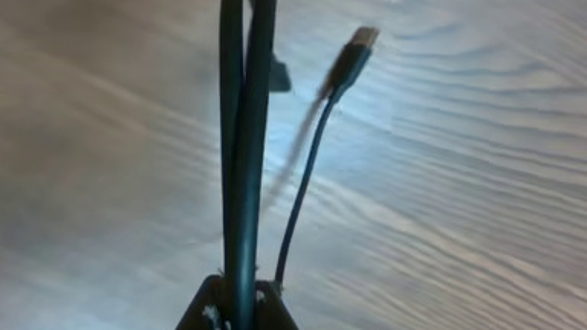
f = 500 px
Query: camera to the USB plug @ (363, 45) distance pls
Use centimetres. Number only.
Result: 29.9
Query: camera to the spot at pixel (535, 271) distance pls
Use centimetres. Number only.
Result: 34.9
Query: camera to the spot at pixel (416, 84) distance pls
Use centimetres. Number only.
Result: 31.2
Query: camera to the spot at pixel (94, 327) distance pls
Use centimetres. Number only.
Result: 29.1
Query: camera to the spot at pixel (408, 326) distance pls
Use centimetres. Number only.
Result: 33.5
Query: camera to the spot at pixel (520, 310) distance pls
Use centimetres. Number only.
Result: 35.1
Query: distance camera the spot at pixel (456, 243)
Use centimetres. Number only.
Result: 33.4
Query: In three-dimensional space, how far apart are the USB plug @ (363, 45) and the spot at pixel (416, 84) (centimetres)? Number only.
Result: 4.2
